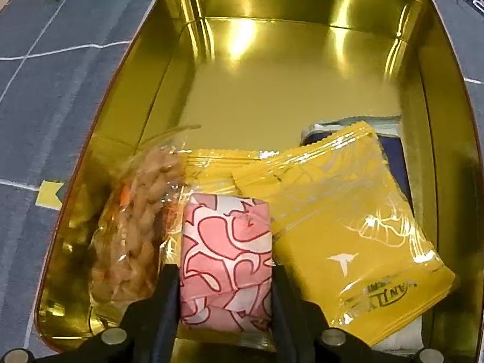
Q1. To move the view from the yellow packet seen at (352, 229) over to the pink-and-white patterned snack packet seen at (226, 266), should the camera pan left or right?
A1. Left

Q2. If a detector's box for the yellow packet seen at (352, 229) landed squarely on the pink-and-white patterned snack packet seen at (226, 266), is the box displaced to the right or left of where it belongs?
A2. Left

